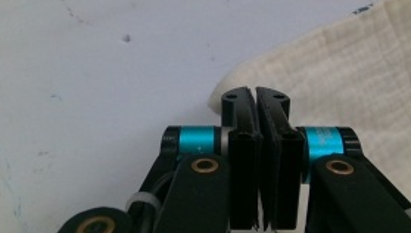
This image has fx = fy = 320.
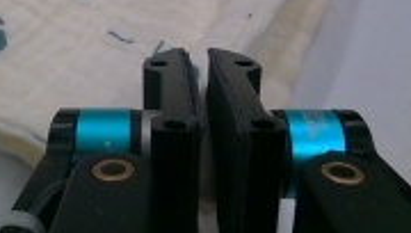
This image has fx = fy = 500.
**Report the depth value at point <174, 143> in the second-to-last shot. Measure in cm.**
Looks like 9 centimetres.

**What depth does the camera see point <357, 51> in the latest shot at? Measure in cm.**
The depth is 17 centimetres.

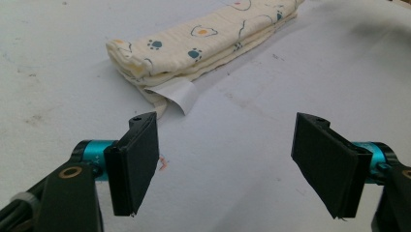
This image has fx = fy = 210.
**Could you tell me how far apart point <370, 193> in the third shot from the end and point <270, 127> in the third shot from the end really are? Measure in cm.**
About 3 centimetres.

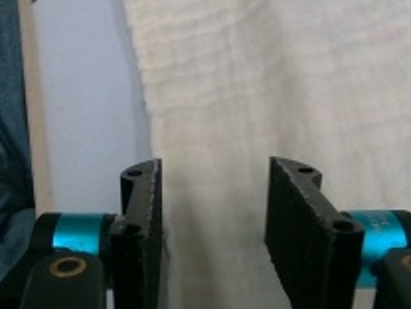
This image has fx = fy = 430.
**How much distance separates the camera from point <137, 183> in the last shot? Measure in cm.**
Close to 9 centimetres.

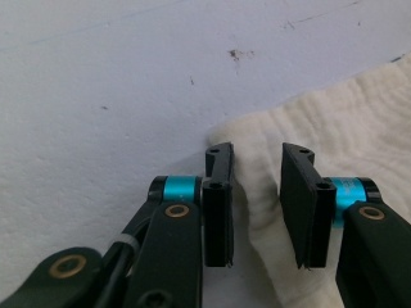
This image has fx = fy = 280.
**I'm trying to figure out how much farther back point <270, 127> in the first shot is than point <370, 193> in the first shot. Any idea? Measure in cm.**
Roughly 2 centimetres.

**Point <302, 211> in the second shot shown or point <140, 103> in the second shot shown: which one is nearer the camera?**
Closer: point <302, 211> in the second shot shown

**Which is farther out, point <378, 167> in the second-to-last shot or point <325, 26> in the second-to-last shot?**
My answer is point <325, 26> in the second-to-last shot.

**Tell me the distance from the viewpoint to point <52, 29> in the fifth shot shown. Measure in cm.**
Depth: 13 centimetres.

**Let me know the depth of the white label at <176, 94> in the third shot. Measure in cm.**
The camera is 18 centimetres from the white label at <176, 94> in the third shot.

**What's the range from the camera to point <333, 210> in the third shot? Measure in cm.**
It's about 7 centimetres away.

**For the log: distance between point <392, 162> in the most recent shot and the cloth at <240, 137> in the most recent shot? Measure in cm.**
7 centimetres or so.

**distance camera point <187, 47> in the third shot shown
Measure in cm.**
Maybe 20 centimetres.

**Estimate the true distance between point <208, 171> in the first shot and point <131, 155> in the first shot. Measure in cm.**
Straight line: 11 centimetres.

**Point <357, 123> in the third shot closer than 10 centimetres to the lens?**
no

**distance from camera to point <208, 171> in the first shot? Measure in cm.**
Maybe 7 centimetres.

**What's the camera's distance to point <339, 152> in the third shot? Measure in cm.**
The depth is 7 centimetres.

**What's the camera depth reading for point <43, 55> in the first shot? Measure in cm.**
Its depth is about 20 centimetres.

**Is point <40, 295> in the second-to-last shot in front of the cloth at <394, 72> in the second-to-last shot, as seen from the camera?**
yes

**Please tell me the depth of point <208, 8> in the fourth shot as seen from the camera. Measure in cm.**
About 15 centimetres.

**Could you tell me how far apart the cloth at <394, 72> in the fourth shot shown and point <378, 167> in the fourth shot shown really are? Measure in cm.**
Roughly 3 centimetres.

